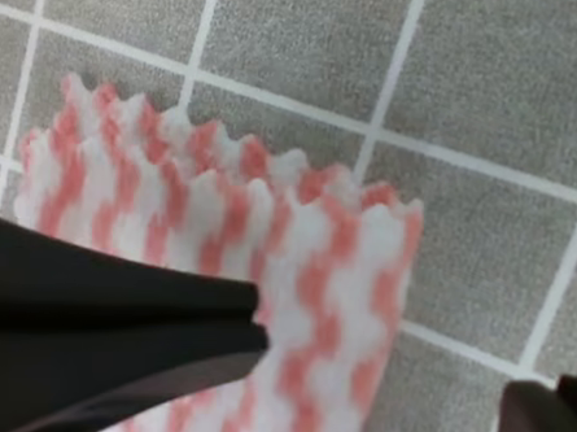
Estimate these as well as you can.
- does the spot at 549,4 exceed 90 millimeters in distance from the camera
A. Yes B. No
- A.
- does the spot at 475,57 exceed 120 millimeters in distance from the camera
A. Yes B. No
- A.
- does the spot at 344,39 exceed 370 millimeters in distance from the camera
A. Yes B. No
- B.
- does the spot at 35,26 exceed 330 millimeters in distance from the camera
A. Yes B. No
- B.
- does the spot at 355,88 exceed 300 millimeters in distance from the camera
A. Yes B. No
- B.
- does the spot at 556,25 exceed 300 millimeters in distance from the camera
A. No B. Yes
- A.
